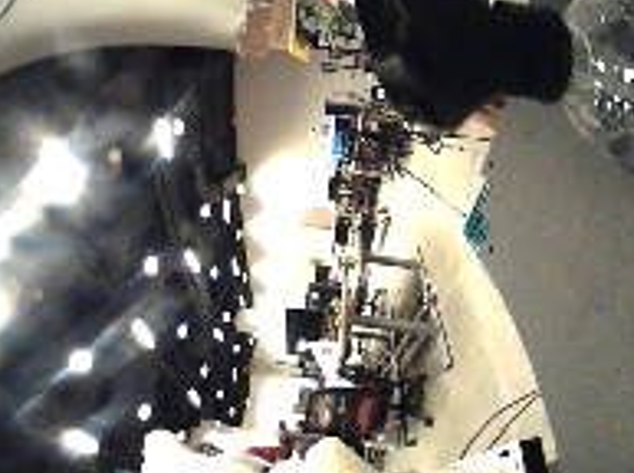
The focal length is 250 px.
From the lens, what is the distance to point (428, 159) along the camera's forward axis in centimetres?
270.2

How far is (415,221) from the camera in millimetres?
2774

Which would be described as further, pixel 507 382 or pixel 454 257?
pixel 454 257

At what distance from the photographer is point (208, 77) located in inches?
165.18

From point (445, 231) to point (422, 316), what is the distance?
0.802 m

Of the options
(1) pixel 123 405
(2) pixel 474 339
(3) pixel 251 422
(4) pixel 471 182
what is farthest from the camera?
(3) pixel 251 422

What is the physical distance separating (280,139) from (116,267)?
382.2 cm

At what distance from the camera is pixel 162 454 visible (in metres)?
0.260

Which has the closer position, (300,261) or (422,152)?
(422,152)

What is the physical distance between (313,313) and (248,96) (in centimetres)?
477.9

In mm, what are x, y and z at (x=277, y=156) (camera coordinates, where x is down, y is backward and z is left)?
(-1739, -5310, 840)

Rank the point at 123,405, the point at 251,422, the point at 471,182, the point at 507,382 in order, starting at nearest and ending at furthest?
the point at 507,382
the point at 471,182
the point at 123,405
the point at 251,422

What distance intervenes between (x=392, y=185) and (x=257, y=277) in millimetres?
4551

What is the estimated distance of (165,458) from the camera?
25.5 centimetres

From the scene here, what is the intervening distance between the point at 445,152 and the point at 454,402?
223.7 centimetres

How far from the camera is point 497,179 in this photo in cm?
30.4

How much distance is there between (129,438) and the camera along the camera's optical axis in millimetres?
2679

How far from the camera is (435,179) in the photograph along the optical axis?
2456mm

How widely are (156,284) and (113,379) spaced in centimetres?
169.2

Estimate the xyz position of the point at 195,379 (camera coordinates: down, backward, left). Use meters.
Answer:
(3.097, -4.679, 2.802)

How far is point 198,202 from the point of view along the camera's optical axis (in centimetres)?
466.1

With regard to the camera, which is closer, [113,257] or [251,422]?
[113,257]

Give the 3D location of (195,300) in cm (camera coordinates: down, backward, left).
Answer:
(124.0, -472.0, 251.7)
